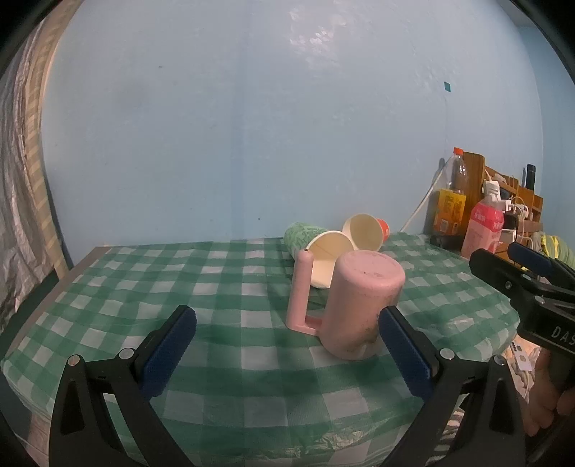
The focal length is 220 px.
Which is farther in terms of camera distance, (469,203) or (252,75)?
(469,203)

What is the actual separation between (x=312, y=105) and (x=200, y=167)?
255 mm

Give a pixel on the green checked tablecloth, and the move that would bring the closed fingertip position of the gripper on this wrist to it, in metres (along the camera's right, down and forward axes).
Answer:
(223, 287), offset (-0.088, 0.031, 0.168)

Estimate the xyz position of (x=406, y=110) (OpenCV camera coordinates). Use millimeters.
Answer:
(295, -322, 414)

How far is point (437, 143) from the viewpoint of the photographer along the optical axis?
1.516ft

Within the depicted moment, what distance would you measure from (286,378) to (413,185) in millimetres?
538

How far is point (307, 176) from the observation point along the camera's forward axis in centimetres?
44.0

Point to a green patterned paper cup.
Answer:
(316, 252)

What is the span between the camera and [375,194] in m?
0.49

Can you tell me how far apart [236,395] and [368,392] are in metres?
0.12

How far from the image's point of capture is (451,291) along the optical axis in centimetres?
29.3

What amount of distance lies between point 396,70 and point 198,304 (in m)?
0.64

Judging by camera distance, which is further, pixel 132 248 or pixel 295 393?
pixel 132 248

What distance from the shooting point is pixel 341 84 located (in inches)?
14.58

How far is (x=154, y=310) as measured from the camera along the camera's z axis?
0.767 ft

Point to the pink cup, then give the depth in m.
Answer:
(359, 305), 0.170 m

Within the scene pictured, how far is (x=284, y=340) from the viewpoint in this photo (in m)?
0.22

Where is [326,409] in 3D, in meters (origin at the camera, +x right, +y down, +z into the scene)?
(0.033, 0.139, 0.142)

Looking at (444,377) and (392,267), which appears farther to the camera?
(392,267)

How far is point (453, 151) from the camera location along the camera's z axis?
0.43 metres
